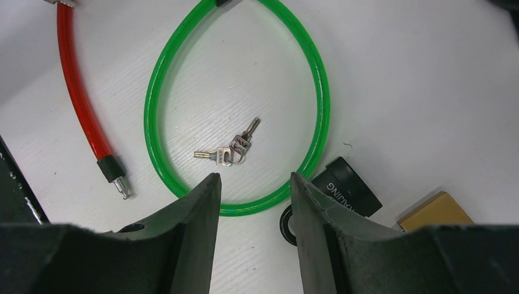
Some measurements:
the key at (220,156) offset left or right (millimetres) ... left: 36
the key at (220,156) distance along gripper axis (millimetres) ... 81
